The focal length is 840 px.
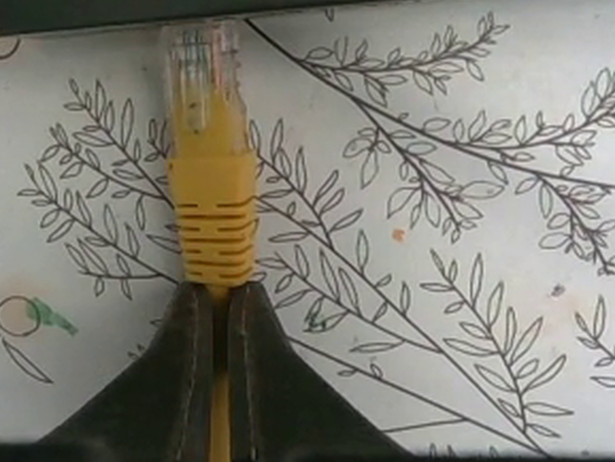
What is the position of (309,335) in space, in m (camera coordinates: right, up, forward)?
(0.000, -0.019, 0.155)

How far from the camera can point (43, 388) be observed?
6.16 inches

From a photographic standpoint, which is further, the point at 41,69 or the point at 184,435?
the point at 41,69

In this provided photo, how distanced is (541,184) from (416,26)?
0.115ft

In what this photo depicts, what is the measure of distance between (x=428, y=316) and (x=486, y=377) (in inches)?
0.62

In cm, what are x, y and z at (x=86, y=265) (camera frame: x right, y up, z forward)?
(-4.1, -0.6, 15.1)

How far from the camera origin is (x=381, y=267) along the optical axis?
152 mm

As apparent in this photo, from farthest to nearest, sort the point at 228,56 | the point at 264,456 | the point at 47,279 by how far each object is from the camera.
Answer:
the point at 47,279, the point at 228,56, the point at 264,456

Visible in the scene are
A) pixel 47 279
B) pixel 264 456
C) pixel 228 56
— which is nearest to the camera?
pixel 264 456

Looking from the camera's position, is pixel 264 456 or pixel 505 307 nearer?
pixel 264 456

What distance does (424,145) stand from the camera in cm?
14.7

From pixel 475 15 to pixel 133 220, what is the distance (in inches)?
2.73

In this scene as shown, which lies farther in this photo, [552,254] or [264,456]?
[552,254]

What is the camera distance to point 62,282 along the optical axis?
0.152m

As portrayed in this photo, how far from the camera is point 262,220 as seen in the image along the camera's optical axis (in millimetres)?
150

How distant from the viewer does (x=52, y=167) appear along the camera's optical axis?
5.80 inches

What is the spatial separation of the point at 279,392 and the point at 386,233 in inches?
2.40

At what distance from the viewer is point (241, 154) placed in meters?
0.133

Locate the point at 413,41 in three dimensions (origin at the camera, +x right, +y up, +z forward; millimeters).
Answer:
(18, 32, 143)

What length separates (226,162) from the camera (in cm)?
13.2

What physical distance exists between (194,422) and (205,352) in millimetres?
23

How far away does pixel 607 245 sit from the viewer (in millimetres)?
151
